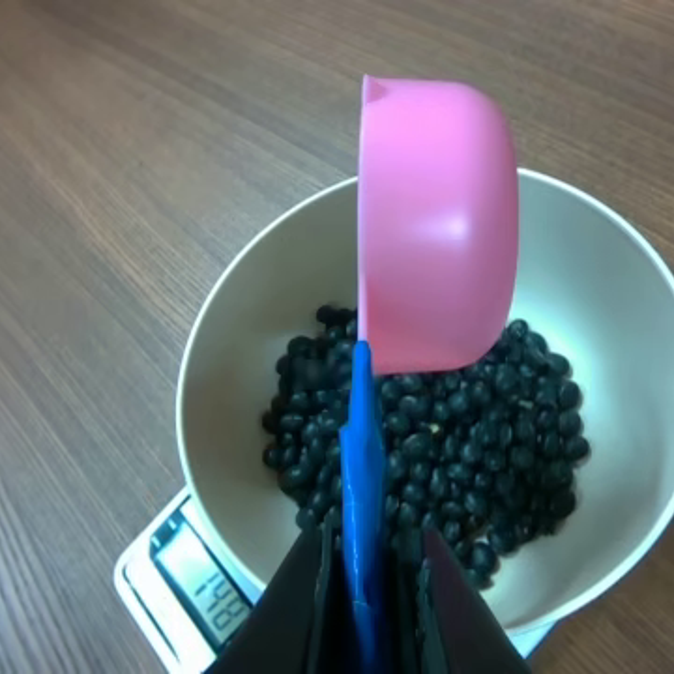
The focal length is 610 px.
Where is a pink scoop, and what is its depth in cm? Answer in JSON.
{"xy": [439, 188], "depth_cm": 13.0}
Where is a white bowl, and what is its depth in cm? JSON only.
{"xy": [600, 300], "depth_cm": 22.4}
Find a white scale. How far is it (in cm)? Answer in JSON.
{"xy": [188, 596], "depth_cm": 25.9}
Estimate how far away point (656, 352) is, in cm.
19.9
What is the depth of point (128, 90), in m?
0.468
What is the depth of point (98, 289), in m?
0.376
